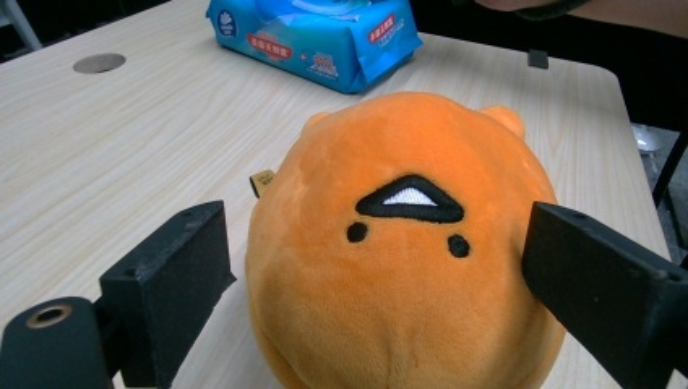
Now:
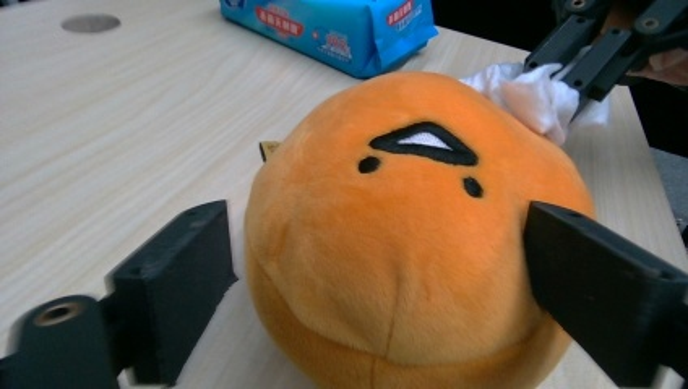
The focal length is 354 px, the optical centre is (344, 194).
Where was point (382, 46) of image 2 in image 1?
[366, 62]
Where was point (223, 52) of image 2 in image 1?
[219, 80]
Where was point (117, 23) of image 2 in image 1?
[123, 60]
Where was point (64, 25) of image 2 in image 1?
[76, 67]
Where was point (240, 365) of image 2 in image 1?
[238, 370]
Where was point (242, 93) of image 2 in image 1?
[238, 118]
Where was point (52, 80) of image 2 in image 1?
[68, 120]
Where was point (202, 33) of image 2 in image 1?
[200, 62]
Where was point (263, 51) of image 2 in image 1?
[257, 74]
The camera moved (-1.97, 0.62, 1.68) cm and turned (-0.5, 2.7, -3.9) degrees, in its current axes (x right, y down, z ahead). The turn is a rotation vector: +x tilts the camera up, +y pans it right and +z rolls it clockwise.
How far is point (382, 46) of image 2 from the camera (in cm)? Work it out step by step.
Same point in image 1: (366, 62)
Lens distortion: small
Without the rotation = (366, 62) rotated by (0.5, -2.7, 3.9) degrees = (358, 60)
Parallax in x = 358 - 382 = -24 px
Pixels from centre = 358 - 344 = 14 px
Depth = (focal length * move right - pixels from centre * move ahead) / parallax = (354 * (-1.97) - 14 * 1.68) / (-24) = (-697.38 - 23.52) / (-24) = -720.9 / (-24) = 30.0 cm
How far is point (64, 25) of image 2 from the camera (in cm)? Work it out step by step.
Same point in image 1: (76, 67)
Lens distortion: small
Without the rotation = (76, 67) rotated by (0.5, -2.7, 3.9) degrees = (58, 39)
Parallax in y = 39 - 25 = 14 px
Pixels from centre = 39 - 194 = -155 px
Depth = (focal length * move down - pixels from centre * move ahead) / parallax = (354 * 0.62 - (-155) * 1.68) / 14 = (219.48 - (-260.4)) / 14 = 479.88 / 14 = 34.3 cm
